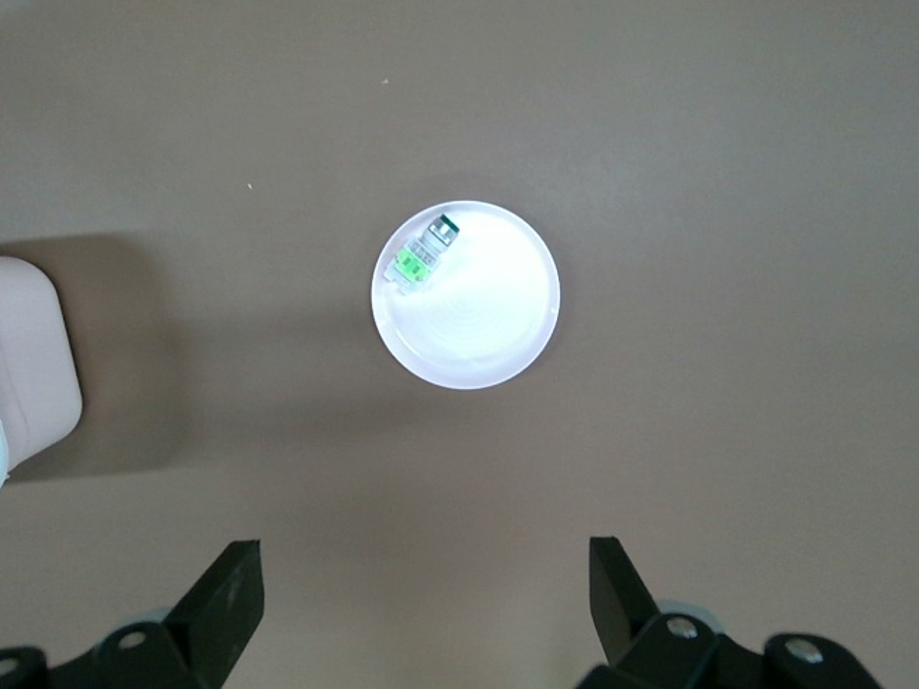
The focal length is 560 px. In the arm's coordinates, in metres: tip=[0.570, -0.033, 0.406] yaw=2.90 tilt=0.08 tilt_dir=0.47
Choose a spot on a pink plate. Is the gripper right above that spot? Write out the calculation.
Pink plate: pixel (487, 338)
Where the gripper would land: (473, 336)
Gap right in the image: about 0.014 m
Gap up in the image: about -0.002 m
Image right, in the arm's axes = (cos(yaw), sin(yaw)) = (cos(2.90), sin(2.90)) = (-0.971, 0.239)
Image up, in the arm's axes = (-sin(yaw), cos(yaw)) = (-0.239, -0.971)
Move = gap right * image right + gap up * image up = 0.014 * (-0.971, 0.239) + (-0.002) * (-0.239, -0.971) = (-0.013, 0.005) m
Target = tip + move = (0.570, -0.033) + (-0.013, 0.005) = (0.557, -0.028) m
Distance to move = sqrt((-0.013)^2 + 0.005^2) = 0.014 m
Lined up (within 0.02 m)? 0.014 < 0.02, so yes
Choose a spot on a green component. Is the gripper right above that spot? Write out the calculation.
Green component: pixel (425, 251)
Where the gripper would land: (473, 336)
Gap right in the image: about -0.044 m
Gap up in the image: about 0.085 m
Image right, in the arm's axes = (cos(yaw), sin(yaw)) = (cos(2.90), sin(2.90)) = (-0.971, 0.239)
Image up, in the arm's axes = (-sin(yaw), cos(yaw)) = (-0.239, -0.971)
Move = gap right * image right + gap up * image up = -0.044 * (-0.971, 0.239) + 0.085 * (-0.239, -0.971) = (0.022, -0.093) m
Target = tip + move = (0.570, -0.033) + (0.022, -0.093) = (0.592, -0.126) m
Distance to move = sqrt(0.022^2 + (-0.093)^2) = 0.096 m
Lined up (within 0.02 m)? 0.096 >= 0.02, so no
